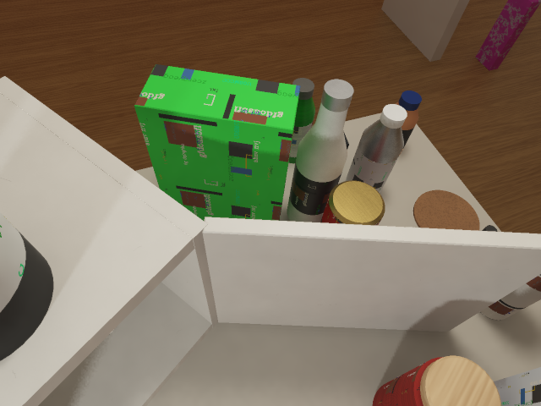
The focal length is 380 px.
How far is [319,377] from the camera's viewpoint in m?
0.448

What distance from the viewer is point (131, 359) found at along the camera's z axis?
431 millimetres

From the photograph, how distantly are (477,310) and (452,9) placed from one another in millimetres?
1743

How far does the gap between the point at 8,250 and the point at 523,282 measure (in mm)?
401

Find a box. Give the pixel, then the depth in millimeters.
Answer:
(219, 140), 381 millimeters

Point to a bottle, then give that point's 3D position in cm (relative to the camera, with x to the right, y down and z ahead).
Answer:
[379,148], at (14.1, -7.1, 49.6)

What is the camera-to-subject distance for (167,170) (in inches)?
17.13

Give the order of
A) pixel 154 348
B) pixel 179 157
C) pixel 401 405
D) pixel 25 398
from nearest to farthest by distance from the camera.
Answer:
pixel 25 398 → pixel 401 405 → pixel 179 157 → pixel 154 348

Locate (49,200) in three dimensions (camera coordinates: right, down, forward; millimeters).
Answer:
(-169, -2, 292)

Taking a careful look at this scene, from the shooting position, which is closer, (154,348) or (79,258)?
(79,258)

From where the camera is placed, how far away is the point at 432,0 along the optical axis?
5.971 feet

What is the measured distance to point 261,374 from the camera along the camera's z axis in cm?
44.6

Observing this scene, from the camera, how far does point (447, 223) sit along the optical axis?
57.4 cm

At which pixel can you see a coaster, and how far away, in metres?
[445,211], 0.586 metres

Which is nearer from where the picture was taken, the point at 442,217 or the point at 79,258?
the point at 79,258

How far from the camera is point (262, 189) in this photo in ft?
1.432

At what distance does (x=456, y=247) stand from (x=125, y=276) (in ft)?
0.807

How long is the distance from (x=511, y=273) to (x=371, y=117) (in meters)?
0.424

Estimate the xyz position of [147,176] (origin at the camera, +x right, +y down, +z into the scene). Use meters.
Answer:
(-0.191, -0.041, 0.594)

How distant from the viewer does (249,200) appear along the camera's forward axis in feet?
1.506
